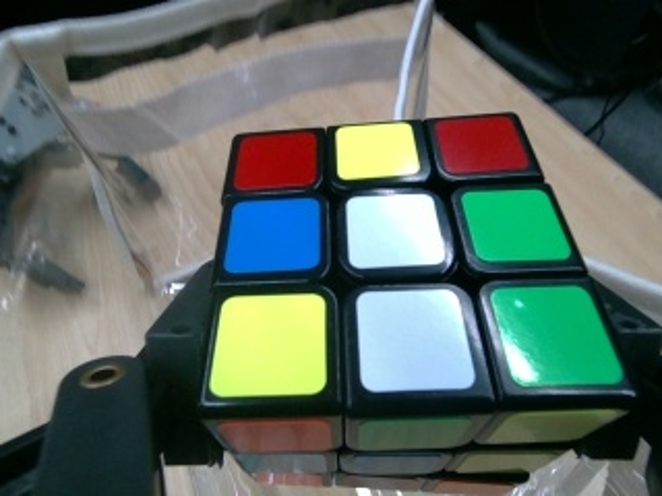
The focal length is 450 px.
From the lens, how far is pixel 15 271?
1.116 ft

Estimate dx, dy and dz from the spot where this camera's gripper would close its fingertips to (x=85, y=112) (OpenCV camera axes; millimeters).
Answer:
(-109, -60, 67)

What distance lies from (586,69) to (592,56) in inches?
1.74

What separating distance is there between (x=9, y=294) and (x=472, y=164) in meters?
0.360

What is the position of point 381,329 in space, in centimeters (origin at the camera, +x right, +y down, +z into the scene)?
(0.7, 1.2, 6.6)

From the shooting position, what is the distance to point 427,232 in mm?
76

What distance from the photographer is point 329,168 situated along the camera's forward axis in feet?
0.281

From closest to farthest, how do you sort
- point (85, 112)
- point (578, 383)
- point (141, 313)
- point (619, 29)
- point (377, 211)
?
point (578, 383), point (377, 211), point (85, 112), point (141, 313), point (619, 29)

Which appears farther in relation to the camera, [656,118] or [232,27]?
[656,118]

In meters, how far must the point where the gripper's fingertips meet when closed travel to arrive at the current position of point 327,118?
0.362

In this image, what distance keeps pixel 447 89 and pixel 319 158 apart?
0.437m

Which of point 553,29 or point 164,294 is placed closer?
point 164,294

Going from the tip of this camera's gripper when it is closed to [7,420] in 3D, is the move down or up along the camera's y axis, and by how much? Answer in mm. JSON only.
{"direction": "down", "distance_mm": 99}

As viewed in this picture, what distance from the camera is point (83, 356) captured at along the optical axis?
0.996ft

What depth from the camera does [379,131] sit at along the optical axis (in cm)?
9.0

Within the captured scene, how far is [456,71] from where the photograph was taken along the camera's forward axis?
1.630 feet

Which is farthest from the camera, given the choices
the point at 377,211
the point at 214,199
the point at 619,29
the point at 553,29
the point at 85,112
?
the point at 553,29

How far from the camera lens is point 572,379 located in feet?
0.195

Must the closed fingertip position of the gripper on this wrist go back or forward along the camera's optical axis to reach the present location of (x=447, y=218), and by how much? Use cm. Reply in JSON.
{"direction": "back", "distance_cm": 3.4}

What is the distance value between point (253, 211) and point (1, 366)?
1.010ft

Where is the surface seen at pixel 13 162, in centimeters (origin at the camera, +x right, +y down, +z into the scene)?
(-20.2, -5.5, 29.1)

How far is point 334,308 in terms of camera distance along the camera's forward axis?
2.70 inches

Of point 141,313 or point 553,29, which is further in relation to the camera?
point 553,29

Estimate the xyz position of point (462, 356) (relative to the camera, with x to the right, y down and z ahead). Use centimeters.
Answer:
(1.9, 1.5, 6.3)

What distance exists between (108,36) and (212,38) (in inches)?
1.51

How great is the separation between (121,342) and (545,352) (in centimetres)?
30.7

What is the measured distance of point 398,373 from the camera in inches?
2.44
